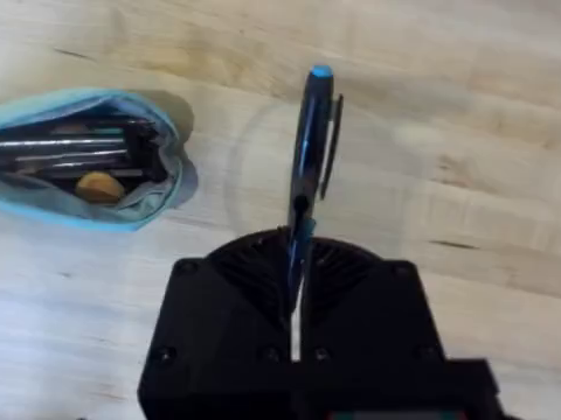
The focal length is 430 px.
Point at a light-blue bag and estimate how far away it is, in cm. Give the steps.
Position in the image: (20, 194)
Endpoints: (41, 218), (54, 92)
Span in pixels = sqrt((54 - 41)^2 + (218 - 92)^2) = 127 px
Physical span: about 9.3 cm
Distance from the camera = focal length * physical span / span in pixels = 430 * 9.3 / 127 = 31.5 cm
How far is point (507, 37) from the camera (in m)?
0.400
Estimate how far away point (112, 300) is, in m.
0.434
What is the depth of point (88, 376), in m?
0.448
